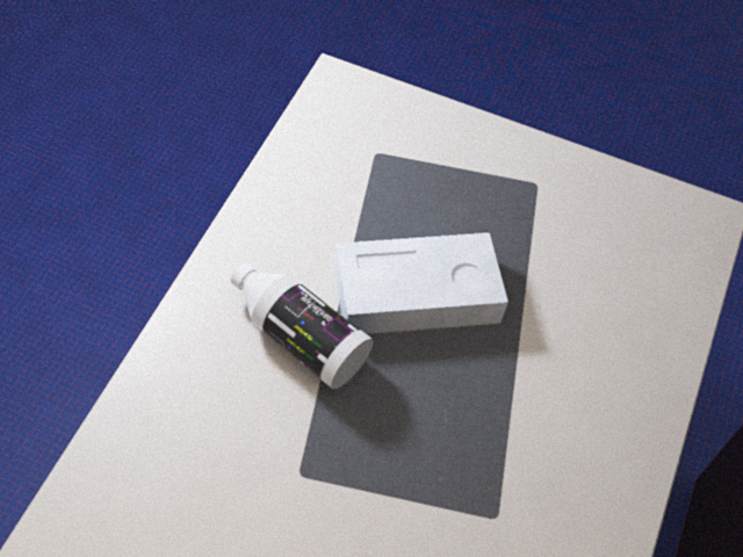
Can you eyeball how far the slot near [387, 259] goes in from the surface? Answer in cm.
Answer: 0.3
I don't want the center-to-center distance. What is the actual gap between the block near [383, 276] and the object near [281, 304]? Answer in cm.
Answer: 0.5
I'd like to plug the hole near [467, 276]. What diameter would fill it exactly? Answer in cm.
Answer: 3.7
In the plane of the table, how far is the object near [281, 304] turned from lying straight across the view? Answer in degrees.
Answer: 41
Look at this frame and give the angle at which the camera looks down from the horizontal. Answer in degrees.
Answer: 55
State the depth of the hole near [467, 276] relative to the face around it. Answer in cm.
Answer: 0.4
